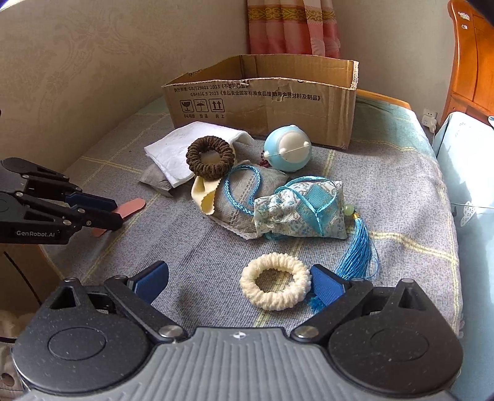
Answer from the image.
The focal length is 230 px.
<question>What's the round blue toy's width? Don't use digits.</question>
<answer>four centimetres</answer>
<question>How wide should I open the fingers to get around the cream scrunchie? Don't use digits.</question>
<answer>five centimetres</answer>
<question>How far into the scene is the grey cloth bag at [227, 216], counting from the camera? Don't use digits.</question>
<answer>eighteen centimetres</answer>
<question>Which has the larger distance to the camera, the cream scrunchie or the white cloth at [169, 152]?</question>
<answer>the white cloth</answer>
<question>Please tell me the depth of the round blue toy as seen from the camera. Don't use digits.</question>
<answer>twenty centimetres</answer>
